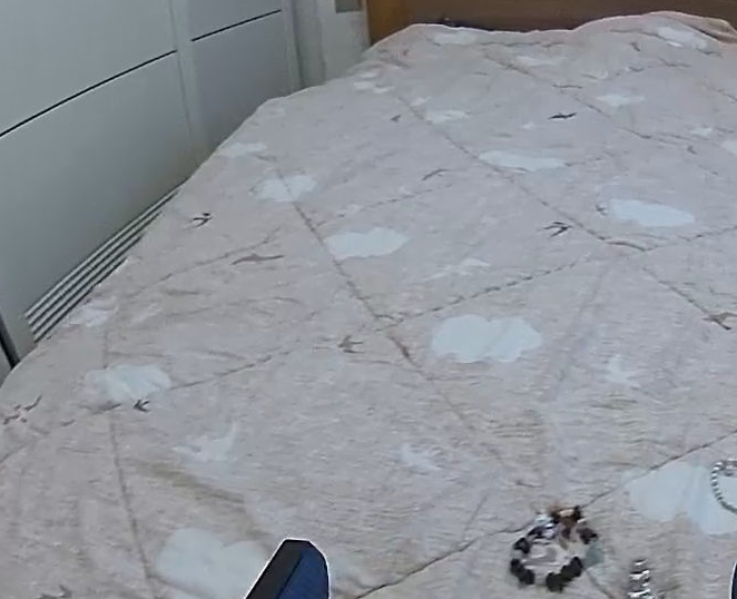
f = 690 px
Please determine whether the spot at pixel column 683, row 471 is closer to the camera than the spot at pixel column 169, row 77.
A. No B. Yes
B
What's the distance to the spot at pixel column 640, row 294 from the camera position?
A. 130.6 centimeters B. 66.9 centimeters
B
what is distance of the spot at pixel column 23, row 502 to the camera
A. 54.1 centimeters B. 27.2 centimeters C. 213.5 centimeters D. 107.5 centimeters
A
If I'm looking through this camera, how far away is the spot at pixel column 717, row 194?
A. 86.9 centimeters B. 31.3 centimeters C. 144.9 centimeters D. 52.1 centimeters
A
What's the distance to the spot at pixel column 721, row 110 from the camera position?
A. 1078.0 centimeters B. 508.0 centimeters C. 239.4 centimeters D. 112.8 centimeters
D
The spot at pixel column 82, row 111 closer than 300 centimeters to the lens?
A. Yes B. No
A
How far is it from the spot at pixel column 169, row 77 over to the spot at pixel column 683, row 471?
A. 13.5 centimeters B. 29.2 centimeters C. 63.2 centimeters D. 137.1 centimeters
D
